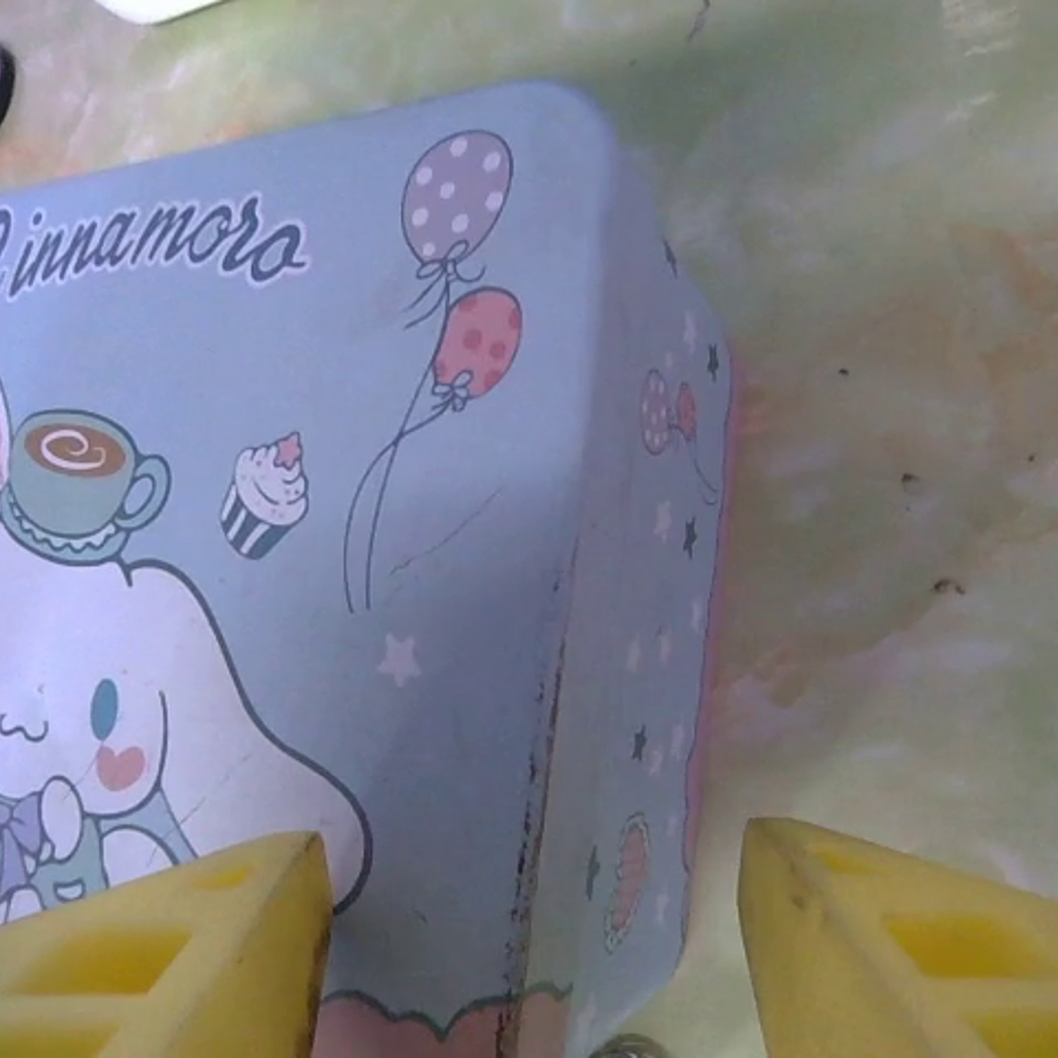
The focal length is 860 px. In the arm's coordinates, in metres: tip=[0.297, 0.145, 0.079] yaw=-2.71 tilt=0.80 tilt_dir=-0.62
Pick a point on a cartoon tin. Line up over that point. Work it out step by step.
Cartoon tin: pixel (245, 549)
Spot straight below the gripper: (533, 866)
Error right in the picture ≈ -0.036 m
Error up in the picture ≈ 0.039 m
Picture right, in the arm's axes = (cos(yaw), sin(yaw)) = (cos(-2.71), sin(-2.71)) = (-0.908, -0.418)
Picture up, in the arm's axes = (-sin(yaw), cos(yaw)) = (0.418, -0.908)
Move = error right × picture right + error up × picture up = -0.036 × (-0.908, -0.418) + 0.039 × (0.418, -0.908) = (0.049, -0.020) m
Target = tip + move = (0.297, 0.145) + (0.049, -0.020) = (0.346, 0.125) m
Distance to move = √(0.049² + (-0.020)²) = 0.053 m
Already lined up (within 0.02 m)? 0.053 ≥ 0.02, so no
